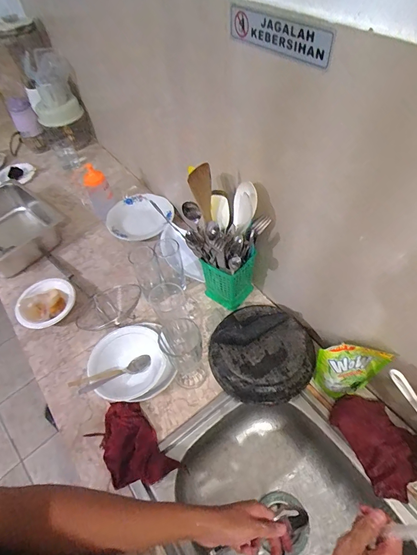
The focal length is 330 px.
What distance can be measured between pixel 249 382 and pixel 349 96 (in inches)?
20.64

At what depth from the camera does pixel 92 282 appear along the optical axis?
958mm

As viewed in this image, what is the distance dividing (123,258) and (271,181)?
52.0cm

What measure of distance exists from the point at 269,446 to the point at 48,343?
1.943 feet

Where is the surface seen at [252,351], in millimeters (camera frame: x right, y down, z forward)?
(94, 159, 709)

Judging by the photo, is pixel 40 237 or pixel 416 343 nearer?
pixel 416 343

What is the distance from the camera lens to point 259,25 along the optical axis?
0.47 metres

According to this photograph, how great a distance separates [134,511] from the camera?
446mm

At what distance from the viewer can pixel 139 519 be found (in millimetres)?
441

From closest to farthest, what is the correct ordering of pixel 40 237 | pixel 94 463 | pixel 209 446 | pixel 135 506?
pixel 135 506
pixel 94 463
pixel 209 446
pixel 40 237

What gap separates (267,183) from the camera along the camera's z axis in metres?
0.72

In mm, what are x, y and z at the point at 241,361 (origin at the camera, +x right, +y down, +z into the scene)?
(70, 179, 703)

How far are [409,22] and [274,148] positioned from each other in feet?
1.06

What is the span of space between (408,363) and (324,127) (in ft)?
1.40

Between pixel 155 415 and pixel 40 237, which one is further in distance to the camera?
pixel 40 237

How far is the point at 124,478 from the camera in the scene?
0.64 m

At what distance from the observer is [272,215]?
2.224 feet

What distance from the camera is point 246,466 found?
2.453ft

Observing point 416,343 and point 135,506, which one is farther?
point 416,343

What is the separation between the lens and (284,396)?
27.27 inches

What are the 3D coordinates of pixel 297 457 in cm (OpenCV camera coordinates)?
(19.9, 40.5, 74.6)

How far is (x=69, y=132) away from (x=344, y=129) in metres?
1.21

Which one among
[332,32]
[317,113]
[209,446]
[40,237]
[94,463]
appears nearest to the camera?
[332,32]
